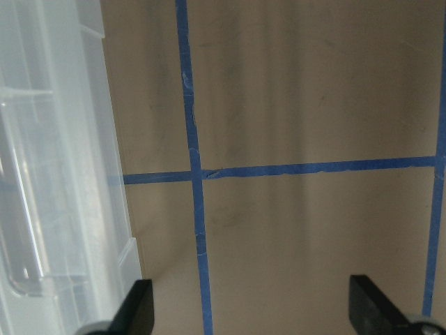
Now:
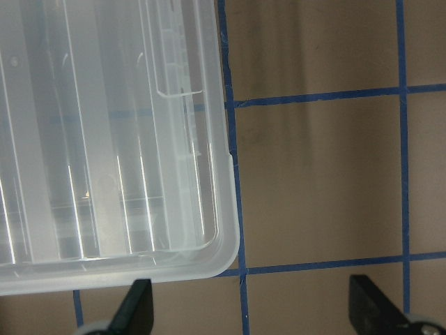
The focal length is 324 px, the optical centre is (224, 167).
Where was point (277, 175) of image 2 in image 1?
[258, 267]
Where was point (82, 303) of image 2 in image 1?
out of view
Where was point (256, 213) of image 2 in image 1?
[230, 312]
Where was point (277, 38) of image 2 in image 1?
[264, 84]
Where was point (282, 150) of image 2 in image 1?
[267, 236]
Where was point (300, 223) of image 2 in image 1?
[288, 326]
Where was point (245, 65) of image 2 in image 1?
[218, 122]
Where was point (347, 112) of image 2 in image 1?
[359, 189]
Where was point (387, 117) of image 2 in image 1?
[415, 197]
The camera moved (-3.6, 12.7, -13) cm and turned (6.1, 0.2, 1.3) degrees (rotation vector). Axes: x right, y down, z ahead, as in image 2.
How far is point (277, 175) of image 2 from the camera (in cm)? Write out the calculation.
Match in image 1: (258, 267)
Lens distortion: small
With the camera's turn undone = (258, 267) rotated by (-6.1, -0.2, -1.3) degrees = (261, 305)
Disparity in y = 305 - 175 = 130 px
Pixels from centre = 305 - 167 = 138 px
Depth = (focal length * move down - pixels from centre * move ahead) / disparity = (324 * 12.7 - 138 * (-13)) / 130 = (4114.8 - (-1794)) / 130 = 5908.8 / 130 = 45.5 cm
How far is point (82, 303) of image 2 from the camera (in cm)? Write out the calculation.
Match in image 1: out of view, so can't triangulate
Depth by eye ≈ 47.5 cm
